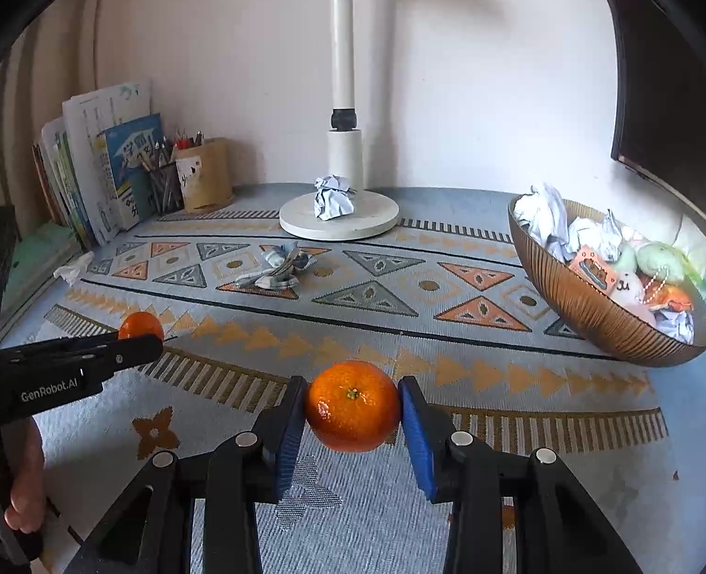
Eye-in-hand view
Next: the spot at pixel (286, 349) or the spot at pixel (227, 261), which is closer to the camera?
The spot at pixel (286, 349)
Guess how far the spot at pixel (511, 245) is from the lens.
12.9 inches
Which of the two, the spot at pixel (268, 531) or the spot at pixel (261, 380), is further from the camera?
The spot at pixel (261, 380)
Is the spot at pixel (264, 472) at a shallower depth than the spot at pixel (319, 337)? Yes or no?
Yes
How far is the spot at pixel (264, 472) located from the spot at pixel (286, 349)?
5.2 inches
